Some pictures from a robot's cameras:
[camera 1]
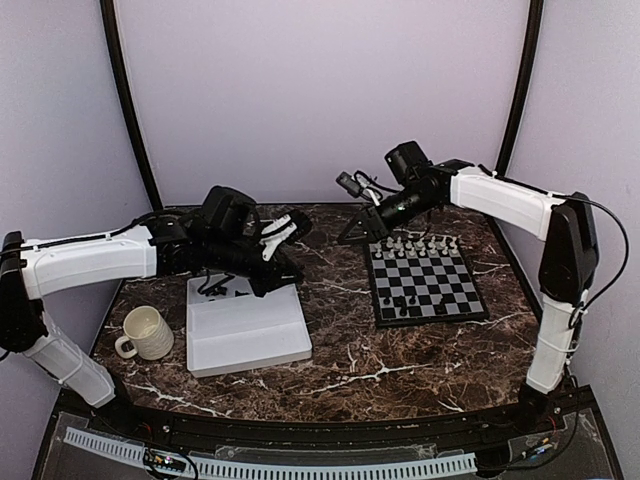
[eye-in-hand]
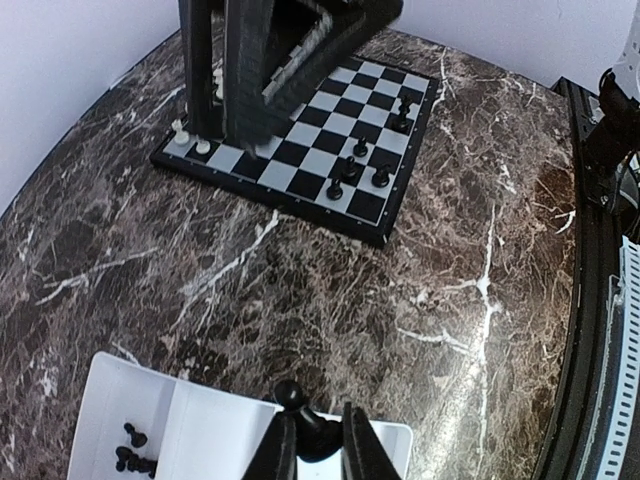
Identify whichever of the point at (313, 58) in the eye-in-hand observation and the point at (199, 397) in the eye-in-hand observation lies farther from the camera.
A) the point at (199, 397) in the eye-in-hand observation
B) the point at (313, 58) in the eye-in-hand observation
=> A
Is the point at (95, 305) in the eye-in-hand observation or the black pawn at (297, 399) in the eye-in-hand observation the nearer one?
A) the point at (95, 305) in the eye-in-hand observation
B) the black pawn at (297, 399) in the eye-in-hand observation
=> B
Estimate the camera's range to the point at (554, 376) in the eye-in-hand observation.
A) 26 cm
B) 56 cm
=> A
